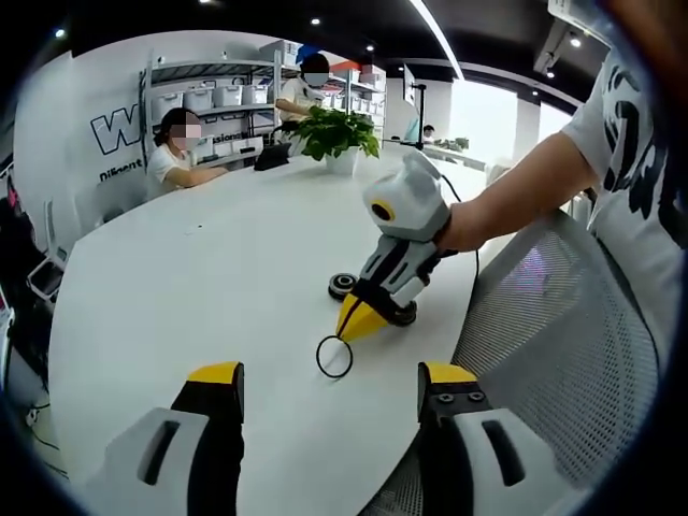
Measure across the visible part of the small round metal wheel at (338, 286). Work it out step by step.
Actual size ≈ 4.1 cm
Edge pixels: (332, 297), (348, 273)
Size in the image = √((348 − 332)² + (297 − 273)²) = 29 px
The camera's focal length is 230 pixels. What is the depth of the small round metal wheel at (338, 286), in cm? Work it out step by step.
Depth = focal length × actual size ÷ size in the image = 230 × 4.1 ÷ 29 = 32.5 cm
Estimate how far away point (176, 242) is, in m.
0.436
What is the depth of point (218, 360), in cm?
21.6
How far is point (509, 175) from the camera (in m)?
0.210
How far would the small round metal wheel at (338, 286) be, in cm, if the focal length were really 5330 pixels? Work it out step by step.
Depth = focal length × actual size ÷ size in the image = 5330 × 4.1 ÷ 29 = 753.6 cm
